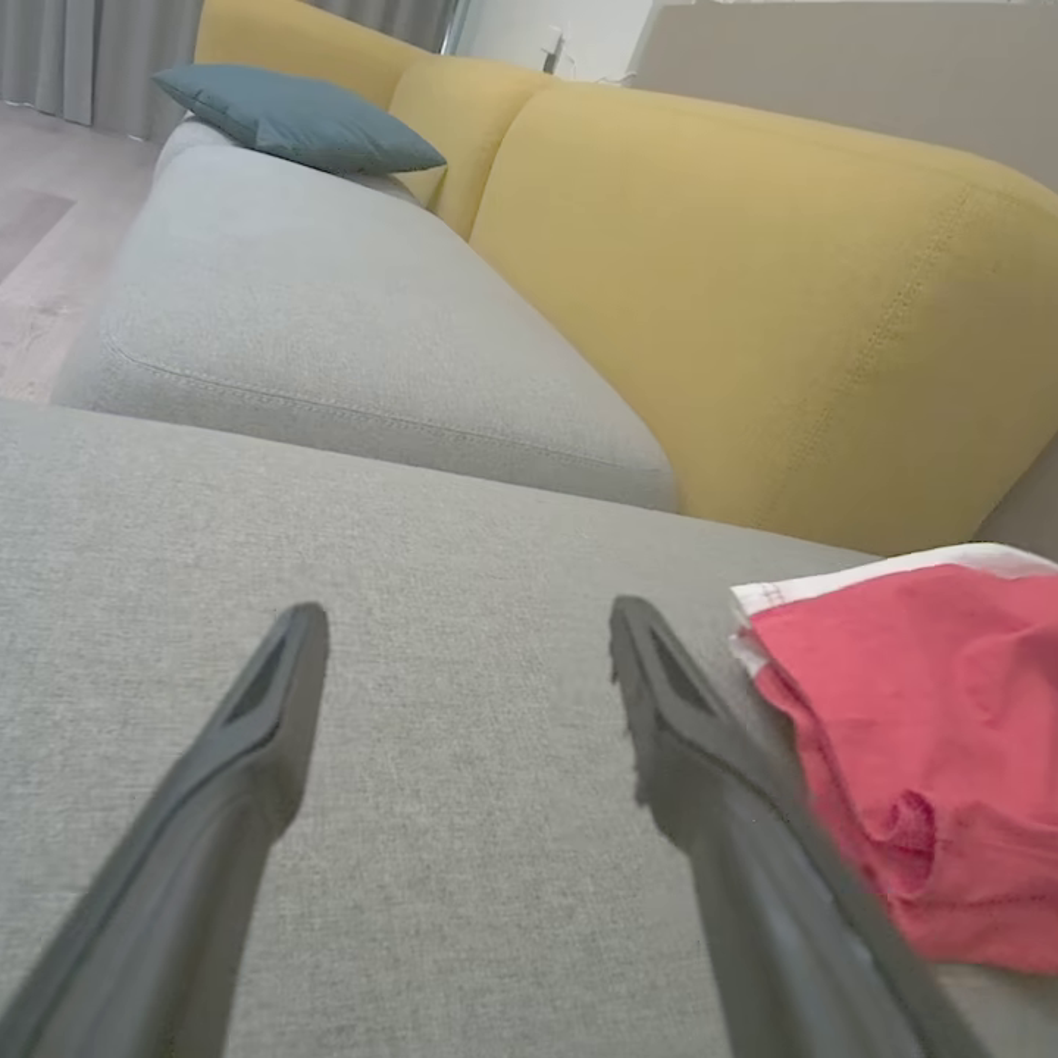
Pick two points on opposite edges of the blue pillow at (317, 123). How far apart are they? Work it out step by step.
Real size ≈ 65.1 cm
Edge pixels: (153, 79), (442, 158)
Size in pixels = sqrt((442 - 153)^2 + (158 - 79)^2) = 300 px
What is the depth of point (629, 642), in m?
0.097
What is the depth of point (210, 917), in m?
0.063
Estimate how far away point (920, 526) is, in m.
0.724
